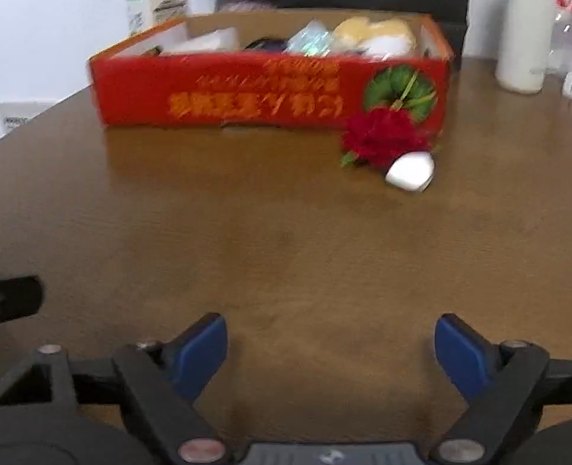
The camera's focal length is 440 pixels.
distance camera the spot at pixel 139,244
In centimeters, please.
~25.3 cm

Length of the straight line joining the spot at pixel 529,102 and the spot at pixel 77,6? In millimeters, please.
~901 mm

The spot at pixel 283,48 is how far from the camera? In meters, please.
~0.466 m

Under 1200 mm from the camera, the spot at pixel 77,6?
Yes

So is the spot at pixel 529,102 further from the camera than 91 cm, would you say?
No

